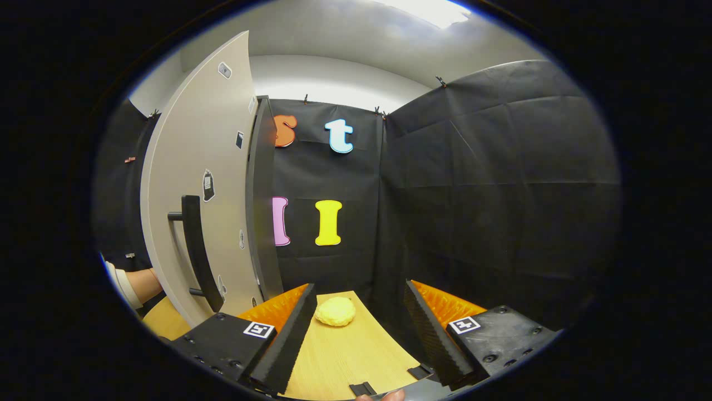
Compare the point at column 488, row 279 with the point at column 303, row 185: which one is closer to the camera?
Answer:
That would be the point at column 488, row 279.
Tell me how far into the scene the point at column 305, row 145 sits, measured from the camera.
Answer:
Roughly 87.8cm from the viewpoint.
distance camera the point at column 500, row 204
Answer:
Close to 43.0cm.
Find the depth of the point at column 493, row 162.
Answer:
Close to 44.5cm.
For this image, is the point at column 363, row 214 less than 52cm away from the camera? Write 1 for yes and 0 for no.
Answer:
0
